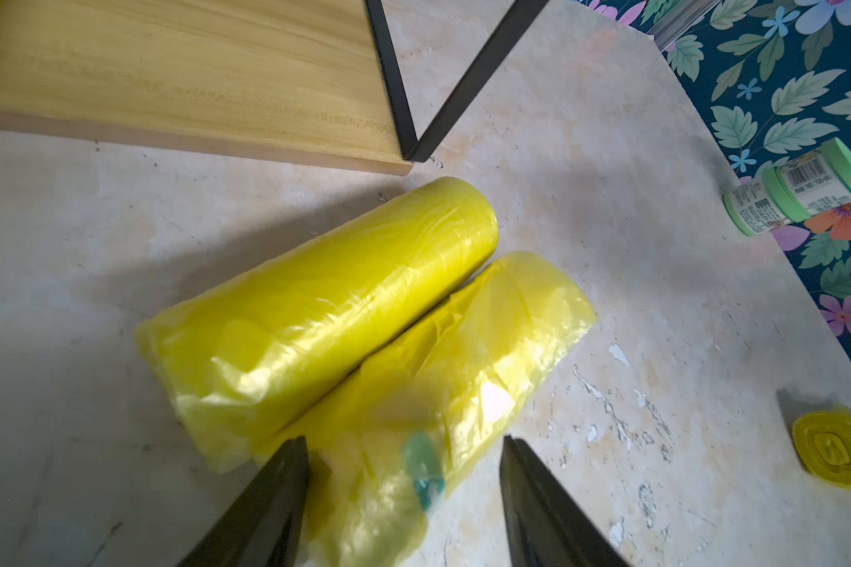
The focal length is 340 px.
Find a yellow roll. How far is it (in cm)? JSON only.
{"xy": [404, 427], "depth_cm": 10.0}
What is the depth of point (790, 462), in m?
0.291
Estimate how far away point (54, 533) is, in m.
0.098
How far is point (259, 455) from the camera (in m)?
0.098
